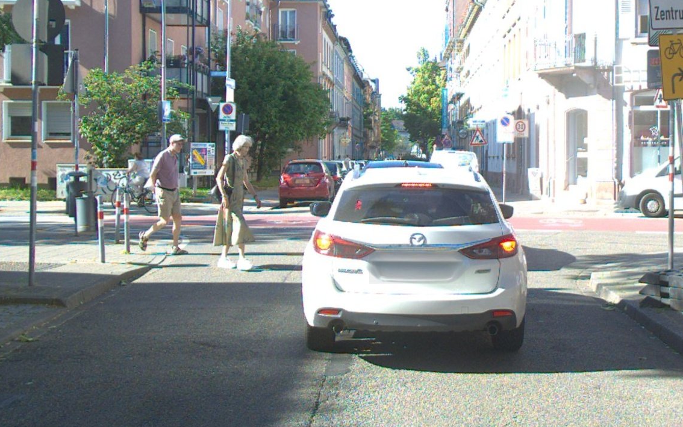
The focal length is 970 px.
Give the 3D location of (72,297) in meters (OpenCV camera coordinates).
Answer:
(-2.84, 0.85, 10.75)

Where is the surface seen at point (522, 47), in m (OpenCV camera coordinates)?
(7.72, -6.76, 40.93)

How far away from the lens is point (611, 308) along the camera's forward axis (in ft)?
33.8

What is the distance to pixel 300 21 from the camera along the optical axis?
232 ft

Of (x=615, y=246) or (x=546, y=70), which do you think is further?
(x=546, y=70)

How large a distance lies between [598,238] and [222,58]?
29.0 m

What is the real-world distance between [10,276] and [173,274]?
2.00 m

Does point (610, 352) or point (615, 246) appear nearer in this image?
point (610, 352)

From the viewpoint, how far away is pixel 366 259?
724cm

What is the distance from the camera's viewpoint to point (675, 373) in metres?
7.10

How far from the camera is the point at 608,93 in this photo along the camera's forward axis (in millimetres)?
30397

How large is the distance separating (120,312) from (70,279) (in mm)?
1905

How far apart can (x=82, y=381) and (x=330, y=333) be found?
189 cm

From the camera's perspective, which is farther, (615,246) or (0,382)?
(615,246)

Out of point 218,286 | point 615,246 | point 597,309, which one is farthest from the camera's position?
point 615,246

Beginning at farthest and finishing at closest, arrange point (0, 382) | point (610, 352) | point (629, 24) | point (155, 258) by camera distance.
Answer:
point (629, 24) → point (155, 258) → point (610, 352) → point (0, 382)

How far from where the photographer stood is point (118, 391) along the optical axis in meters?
6.87

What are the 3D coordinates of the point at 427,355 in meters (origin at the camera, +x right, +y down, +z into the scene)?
(0.69, 1.08, 7.78)

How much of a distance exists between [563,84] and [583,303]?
22455 mm

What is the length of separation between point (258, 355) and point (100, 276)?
4938 millimetres

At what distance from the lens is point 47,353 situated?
8396 millimetres

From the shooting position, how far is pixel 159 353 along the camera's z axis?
8242 millimetres

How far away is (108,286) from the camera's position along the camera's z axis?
11.9m
